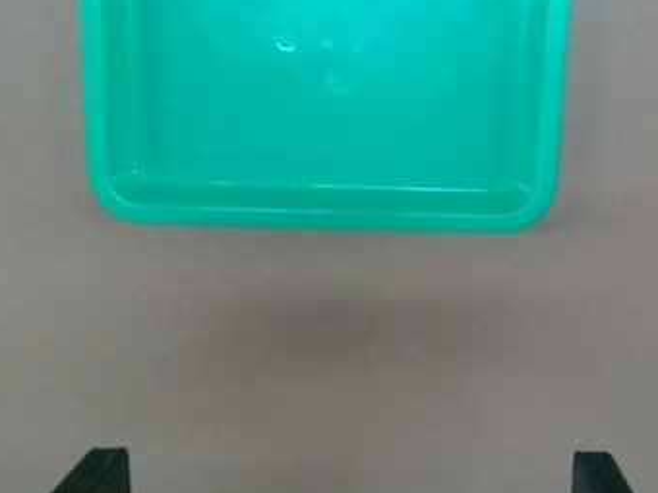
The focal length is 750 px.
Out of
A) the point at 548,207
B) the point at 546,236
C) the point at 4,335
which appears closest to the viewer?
the point at 548,207

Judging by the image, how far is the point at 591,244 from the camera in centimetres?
56.2

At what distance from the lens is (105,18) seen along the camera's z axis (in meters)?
0.517

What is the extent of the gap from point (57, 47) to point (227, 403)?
299mm

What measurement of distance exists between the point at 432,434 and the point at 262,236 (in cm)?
21.1

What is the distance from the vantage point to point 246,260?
582 mm

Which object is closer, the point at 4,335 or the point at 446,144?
the point at 446,144

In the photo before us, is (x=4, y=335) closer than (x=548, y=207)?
No

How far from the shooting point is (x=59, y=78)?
21.77 inches

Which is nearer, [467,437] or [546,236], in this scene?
[546,236]

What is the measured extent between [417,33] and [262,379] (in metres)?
0.293

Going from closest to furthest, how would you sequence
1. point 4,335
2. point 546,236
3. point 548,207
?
point 548,207 < point 546,236 < point 4,335

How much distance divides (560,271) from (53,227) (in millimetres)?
386

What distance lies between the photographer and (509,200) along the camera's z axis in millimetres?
540

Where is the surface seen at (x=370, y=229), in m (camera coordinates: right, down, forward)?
(0.031, -0.013, 0.539)

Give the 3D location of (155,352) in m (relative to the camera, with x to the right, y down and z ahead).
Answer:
(-0.133, 0.082, 0.607)

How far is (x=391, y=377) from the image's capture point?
23.69 inches

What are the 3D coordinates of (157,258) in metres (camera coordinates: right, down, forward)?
(-0.128, 0.008, 0.586)

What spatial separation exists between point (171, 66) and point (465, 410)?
0.349 m

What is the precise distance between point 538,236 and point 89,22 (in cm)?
35.7

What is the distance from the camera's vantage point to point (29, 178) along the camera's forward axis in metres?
0.575

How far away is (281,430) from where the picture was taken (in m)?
0.620

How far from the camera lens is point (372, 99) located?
1.779 feet
